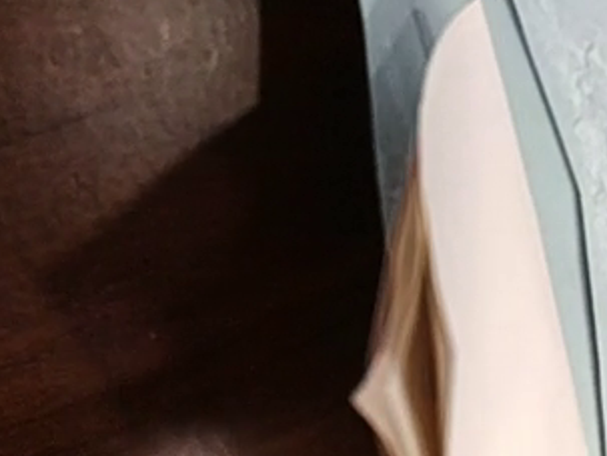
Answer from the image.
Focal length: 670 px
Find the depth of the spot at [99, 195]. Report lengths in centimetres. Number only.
10.7
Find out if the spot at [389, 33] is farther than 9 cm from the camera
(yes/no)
Yes.
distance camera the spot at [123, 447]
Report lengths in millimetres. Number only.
115
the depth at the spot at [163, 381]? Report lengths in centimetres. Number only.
11.7
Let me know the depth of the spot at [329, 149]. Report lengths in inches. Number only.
4.9
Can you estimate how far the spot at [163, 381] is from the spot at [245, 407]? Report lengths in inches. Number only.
0.7
